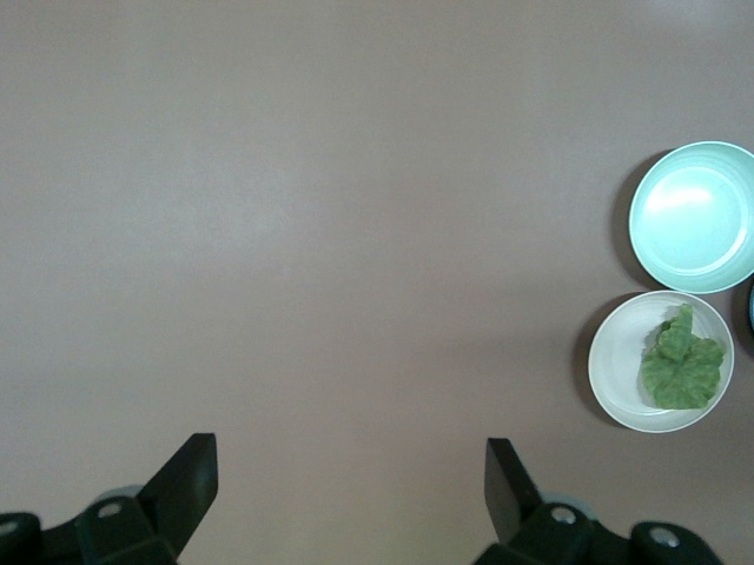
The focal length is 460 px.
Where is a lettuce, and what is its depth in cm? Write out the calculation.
Position in the image: (681, 365)
Opposite edges: (653, 345), (718, 380)
Apparent size = sqrt((718 - 653)^2 + (380 - 345)^2) = 74 px
Actual size ≈ 9.9 cm
Distance = focal length * actual size / apparent size = 460 * 9.9 / 74 = 61.5 cm
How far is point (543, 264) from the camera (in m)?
0.62
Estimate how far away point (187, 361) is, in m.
0.63
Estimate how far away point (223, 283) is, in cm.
62.0
